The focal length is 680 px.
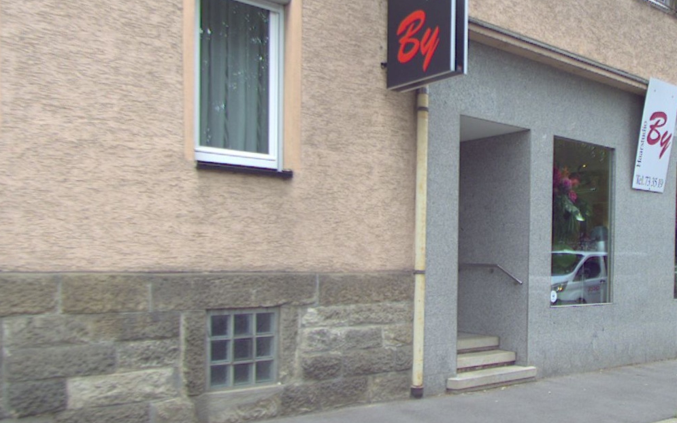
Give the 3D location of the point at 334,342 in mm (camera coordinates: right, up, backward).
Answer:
(-36, -1172, -6237)

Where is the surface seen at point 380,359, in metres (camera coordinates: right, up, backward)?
(0.41, -1.40, -6.54)

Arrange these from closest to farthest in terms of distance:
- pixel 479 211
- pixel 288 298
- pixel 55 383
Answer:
pixel 55 383 → pixel 288 298 → pixel 479 211

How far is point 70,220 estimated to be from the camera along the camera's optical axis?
506 centimetres

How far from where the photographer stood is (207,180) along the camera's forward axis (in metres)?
5.67

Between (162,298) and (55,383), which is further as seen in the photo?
(162,298)

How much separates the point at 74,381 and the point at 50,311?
52cm

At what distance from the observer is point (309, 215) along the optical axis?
6.23 metres

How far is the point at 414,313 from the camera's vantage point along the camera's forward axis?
22.4ft

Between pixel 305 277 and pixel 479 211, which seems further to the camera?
pixel 479 211

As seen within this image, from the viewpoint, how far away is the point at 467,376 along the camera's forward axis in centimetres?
706

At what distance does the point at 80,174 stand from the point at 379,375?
323cm

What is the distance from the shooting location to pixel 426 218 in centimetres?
692

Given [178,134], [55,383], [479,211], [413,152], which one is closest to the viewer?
[55,383]

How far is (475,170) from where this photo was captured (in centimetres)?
877

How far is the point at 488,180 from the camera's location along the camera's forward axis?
28.2 ft

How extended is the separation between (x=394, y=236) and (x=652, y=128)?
493 centimetres

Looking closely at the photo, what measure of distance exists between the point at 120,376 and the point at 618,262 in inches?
267

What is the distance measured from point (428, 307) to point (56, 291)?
3568 millimetres

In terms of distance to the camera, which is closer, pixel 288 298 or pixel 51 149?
pixel 51 149

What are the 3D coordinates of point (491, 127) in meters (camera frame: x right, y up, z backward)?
(1.88, 0.99, -8.25)

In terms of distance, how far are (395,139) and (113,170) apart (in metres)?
2.77

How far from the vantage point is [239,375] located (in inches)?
237
